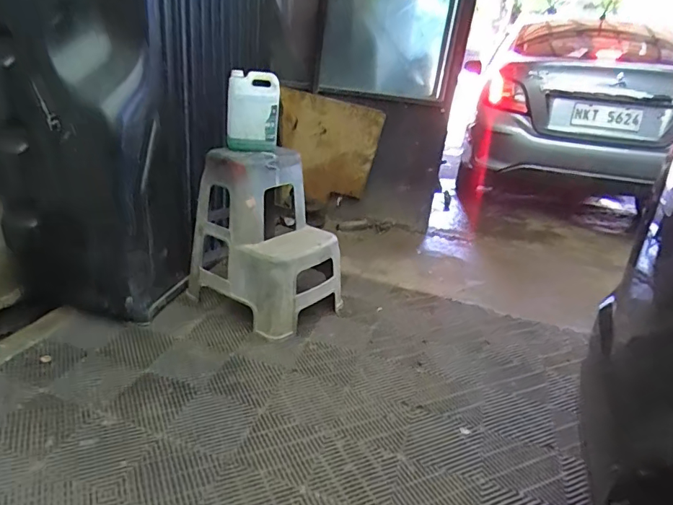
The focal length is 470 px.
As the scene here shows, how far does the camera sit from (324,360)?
1638mm

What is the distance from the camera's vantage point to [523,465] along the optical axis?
1324 mm

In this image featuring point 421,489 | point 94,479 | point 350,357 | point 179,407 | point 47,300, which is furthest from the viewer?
point 47,300

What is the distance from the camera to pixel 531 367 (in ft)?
5.845

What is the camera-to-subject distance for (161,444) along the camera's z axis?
1209 millimetres

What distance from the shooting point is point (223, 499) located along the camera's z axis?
1.091 meters

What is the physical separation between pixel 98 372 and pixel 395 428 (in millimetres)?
934

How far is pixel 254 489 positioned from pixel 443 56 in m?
2.401

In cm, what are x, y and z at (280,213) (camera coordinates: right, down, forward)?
(-25.8, -17.8, 216.6)

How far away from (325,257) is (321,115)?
126.9 cm

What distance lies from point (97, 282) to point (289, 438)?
3.501 feet

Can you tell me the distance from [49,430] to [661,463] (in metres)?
1.316

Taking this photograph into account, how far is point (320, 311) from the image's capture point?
1866 millimetres

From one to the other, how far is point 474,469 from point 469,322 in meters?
0.824

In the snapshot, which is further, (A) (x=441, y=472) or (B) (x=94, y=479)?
(A) (x=441, y=472)

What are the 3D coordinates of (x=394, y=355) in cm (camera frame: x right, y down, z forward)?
(20.7, 37.1, 173.4)

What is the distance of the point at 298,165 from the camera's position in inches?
73.35

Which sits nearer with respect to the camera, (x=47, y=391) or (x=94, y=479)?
(x=94, y=479)

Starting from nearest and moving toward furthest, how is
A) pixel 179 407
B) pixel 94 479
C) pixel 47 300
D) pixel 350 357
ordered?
1. pixel 94 479
2. pixel 179 407
3. pixel 350 357
4. pixel 47 300

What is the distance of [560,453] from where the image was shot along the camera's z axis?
1382 millimetres

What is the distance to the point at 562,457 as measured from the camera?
136.5cm

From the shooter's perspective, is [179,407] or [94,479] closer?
[94,479]

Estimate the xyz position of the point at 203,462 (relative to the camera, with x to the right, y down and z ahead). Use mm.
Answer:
(-339, 534, 1177)
